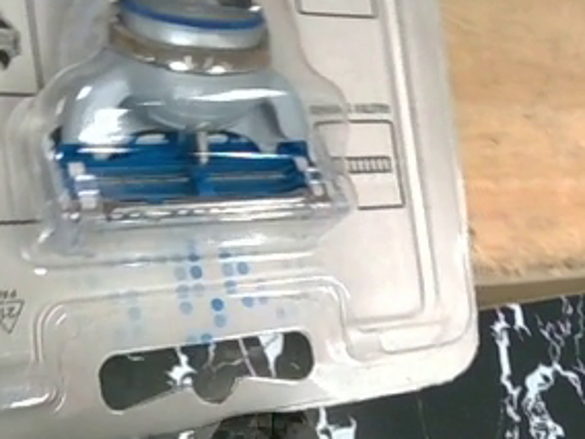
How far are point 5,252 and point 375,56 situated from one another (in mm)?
72

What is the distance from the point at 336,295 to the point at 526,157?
0.059 meters

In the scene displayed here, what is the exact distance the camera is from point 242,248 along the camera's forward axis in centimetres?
12.3

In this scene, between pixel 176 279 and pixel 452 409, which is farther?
pixel 452 409

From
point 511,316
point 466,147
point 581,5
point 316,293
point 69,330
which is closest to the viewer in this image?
point 69,330

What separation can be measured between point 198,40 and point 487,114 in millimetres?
69

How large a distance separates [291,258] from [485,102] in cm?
5.9

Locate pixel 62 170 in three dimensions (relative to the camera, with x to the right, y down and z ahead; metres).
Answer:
(-0.030, -0.006, 0.108)

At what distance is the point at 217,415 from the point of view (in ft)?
0.387

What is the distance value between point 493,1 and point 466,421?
294 mm

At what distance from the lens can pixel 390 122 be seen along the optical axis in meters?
0.143

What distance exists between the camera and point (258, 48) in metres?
0.122

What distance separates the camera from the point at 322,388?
0.415 ft

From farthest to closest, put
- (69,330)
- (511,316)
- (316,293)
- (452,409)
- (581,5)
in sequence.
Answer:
1. (511,316)
2. (452,409)
3. (581,5)
4. (316,293)
5. (69,330)

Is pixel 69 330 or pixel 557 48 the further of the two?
pixel 557 48

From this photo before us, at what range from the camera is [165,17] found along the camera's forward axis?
116 millimetres

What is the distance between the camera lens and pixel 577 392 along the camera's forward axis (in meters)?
0.462

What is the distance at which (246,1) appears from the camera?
0.123m

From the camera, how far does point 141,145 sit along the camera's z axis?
11.3 centimetres

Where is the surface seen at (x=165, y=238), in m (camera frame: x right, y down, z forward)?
(-0.018, 0.003, 0.117)

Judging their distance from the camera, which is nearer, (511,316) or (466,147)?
(466,147)

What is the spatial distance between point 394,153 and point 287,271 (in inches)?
1.20

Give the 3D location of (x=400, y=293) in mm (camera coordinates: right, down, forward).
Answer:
(18, 13, 136)
